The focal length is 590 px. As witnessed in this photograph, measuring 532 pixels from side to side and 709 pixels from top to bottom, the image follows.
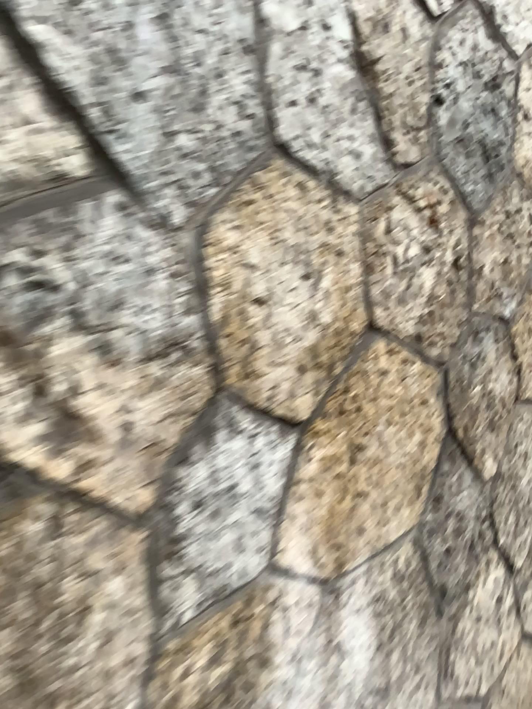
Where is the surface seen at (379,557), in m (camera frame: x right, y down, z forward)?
(0.24, 0.43, 1.21)

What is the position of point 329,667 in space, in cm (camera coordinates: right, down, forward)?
(12, 61, 112)

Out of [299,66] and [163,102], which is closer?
[163,102]

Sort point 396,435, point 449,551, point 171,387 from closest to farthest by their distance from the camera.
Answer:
point 171,387 → point 396,435 → point 449,551

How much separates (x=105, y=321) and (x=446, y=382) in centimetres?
86

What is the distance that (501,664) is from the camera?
5.45ft

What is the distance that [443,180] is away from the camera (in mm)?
1264

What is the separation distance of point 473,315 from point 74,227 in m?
0.99

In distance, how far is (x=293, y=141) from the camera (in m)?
0.95

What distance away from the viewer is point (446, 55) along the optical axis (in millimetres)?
1246

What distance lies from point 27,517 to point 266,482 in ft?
1.27

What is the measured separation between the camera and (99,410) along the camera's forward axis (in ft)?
2.47

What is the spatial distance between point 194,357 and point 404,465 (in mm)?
615

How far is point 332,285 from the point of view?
1040 mm

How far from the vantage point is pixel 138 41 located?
756 mm

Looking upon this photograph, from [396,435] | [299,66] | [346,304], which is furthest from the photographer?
[396,435]

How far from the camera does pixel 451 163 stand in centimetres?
128

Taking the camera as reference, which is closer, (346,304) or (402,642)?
(346,304)

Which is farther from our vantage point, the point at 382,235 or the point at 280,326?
the point at 382,235

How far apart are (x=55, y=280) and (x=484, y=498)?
1229 mm

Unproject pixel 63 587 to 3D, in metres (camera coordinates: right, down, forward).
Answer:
(-0.25, 0.30, 0.73)

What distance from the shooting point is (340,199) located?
1.04 metres

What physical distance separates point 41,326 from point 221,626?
1.82 ft
